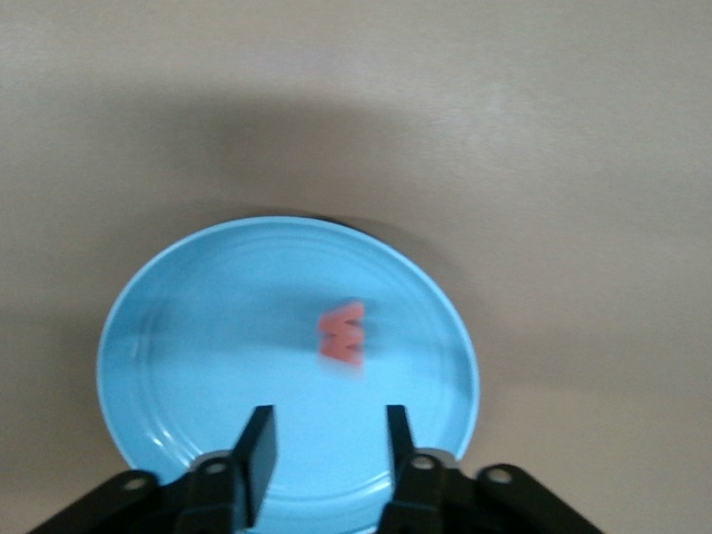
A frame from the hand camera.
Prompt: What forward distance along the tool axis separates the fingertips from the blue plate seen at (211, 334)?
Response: 2.8 inches.

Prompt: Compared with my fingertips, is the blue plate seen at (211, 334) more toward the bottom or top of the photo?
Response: Top.

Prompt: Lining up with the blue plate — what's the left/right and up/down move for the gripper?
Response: Left: 2.7 inches, up: 0.6 inches.

